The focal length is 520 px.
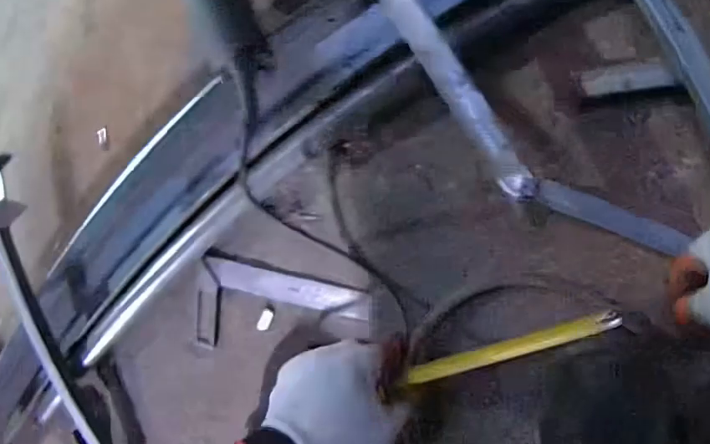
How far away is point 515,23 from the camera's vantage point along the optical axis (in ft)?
1.489

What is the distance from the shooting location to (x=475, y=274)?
489mm

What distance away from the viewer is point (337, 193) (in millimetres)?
519

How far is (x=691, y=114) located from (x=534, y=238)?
0.670 feet

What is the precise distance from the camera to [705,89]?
0.345m

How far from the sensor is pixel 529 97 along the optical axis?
461 mm

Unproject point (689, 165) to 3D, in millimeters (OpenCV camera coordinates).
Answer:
(317, -66, 421)

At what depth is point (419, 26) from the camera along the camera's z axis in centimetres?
39.7

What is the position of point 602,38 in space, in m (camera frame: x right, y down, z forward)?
(0.223, -0.186, 0.433)

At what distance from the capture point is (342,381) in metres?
0.373

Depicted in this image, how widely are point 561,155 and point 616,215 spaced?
0.080 metres

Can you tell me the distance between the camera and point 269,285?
21.85 inches

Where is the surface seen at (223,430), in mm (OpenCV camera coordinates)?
(-181, 249, 604)

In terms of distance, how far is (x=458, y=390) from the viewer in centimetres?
51.3
